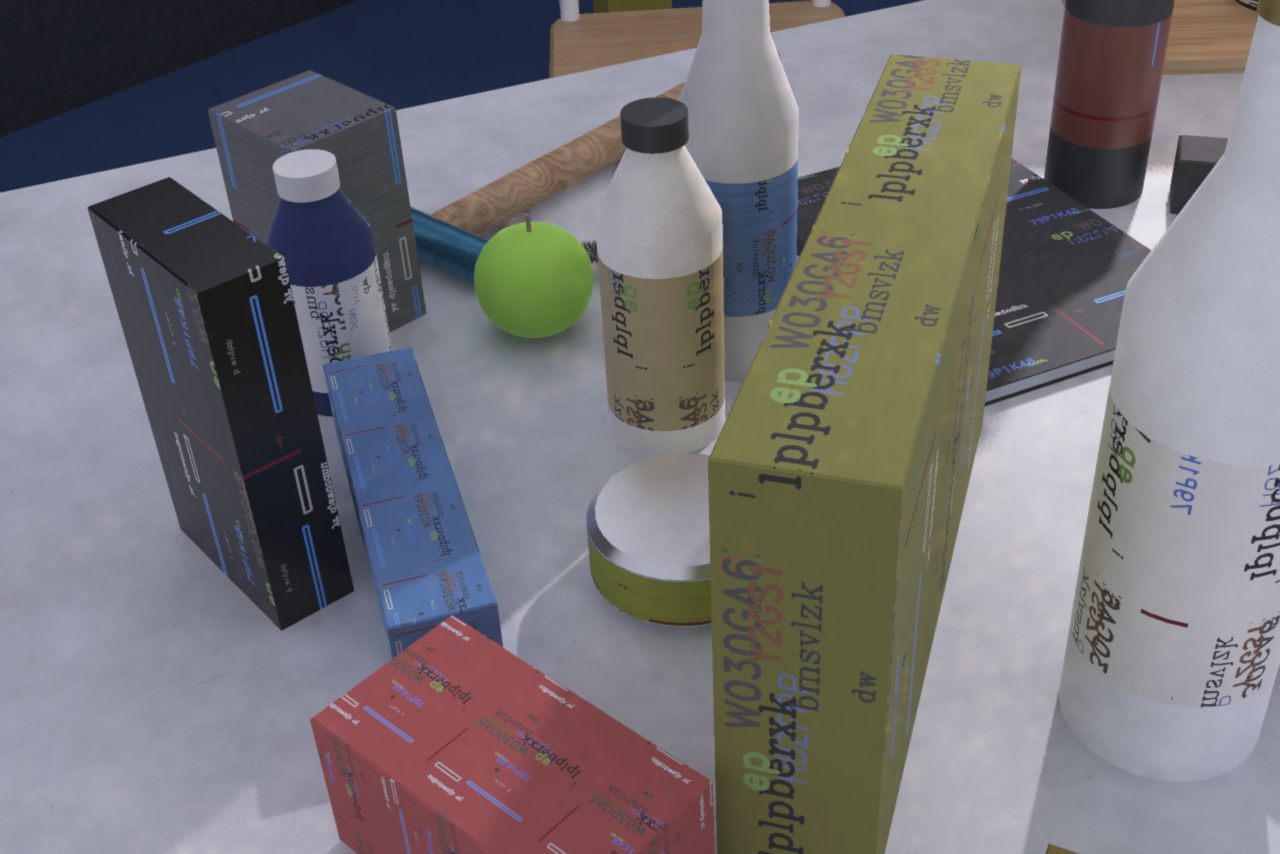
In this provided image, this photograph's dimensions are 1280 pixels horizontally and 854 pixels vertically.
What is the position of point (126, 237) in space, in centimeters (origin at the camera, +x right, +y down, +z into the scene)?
(-20.0, -7.4, 59.8)

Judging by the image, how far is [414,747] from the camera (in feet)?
1.700

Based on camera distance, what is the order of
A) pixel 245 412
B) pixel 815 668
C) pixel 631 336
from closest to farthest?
pixel 815 668
pixel 245 412
pixel 631 336

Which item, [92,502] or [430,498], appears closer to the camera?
[430,498]

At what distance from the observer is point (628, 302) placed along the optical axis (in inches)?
27.71

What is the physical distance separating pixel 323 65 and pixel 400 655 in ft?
9.908

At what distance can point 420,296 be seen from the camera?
858 millimetres

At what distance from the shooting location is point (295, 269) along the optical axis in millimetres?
739

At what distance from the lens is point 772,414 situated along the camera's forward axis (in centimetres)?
45.4

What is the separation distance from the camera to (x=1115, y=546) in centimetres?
53.5

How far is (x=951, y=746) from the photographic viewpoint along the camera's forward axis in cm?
59.4

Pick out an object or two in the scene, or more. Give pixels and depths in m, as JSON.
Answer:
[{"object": "box", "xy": [407, 501], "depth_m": 0.667}]

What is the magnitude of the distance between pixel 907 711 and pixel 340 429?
300mm

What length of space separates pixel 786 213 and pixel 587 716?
318mm

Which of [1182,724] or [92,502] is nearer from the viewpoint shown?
[1182,724]

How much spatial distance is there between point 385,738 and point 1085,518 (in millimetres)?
346

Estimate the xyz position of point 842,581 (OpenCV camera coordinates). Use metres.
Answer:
(0.059, 0.045, 0.450)

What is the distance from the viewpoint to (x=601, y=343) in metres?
0.835
